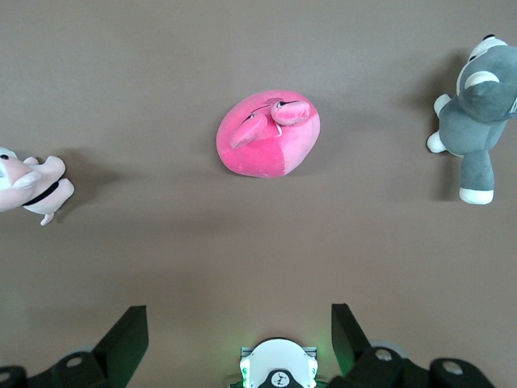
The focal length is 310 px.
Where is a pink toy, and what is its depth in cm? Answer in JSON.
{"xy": [271, 137], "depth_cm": 48.9}
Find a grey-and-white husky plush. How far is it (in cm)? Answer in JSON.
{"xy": [477, 113], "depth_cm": 50.5}
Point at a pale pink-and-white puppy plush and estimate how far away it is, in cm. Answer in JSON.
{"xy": [24, 184], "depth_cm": 52.6}
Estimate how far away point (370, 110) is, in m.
0.619
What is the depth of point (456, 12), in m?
0.573
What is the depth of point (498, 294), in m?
0.709
